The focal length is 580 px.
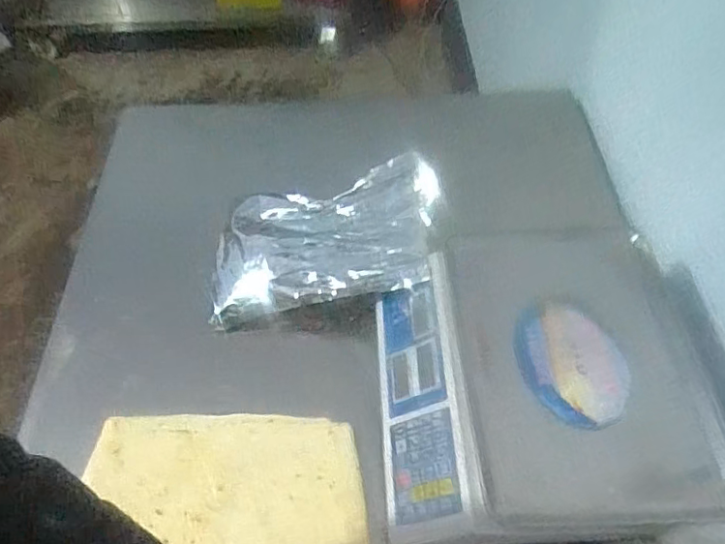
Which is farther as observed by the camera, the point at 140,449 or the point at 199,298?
the point at 199,298

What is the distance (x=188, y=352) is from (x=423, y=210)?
371 mm

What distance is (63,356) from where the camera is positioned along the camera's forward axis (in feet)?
2.456

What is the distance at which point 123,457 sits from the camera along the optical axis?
62.9 cm

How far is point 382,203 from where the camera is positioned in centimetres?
79.9

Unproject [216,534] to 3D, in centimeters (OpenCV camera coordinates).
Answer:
(-15.3, 27.5, 58.0)

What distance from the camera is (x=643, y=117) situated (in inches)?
38.70

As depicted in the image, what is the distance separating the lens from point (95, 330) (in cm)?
77.0

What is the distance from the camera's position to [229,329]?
2.493 ft

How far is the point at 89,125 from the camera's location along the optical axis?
1.029 meters

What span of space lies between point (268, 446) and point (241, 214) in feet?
1.122

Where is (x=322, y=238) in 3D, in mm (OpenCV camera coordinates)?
(-53, -43, 769)

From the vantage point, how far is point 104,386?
0.756 metres

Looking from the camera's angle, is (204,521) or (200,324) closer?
(204,521)

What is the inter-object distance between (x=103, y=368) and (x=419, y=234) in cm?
46.0

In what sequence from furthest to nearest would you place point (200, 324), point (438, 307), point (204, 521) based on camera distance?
point (200, 324) → point (438, 307) → point (204, 521)

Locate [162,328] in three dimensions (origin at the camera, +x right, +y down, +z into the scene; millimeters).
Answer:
(-277, 79, 782)

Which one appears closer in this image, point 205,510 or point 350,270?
point 205,510

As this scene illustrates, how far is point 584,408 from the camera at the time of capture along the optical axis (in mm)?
573

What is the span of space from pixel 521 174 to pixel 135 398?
72.1 cm

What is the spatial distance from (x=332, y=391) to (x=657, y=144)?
2.019 feet

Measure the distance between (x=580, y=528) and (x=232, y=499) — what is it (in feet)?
1.136

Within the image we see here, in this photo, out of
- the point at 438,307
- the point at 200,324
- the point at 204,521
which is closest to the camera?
the point at 204,521
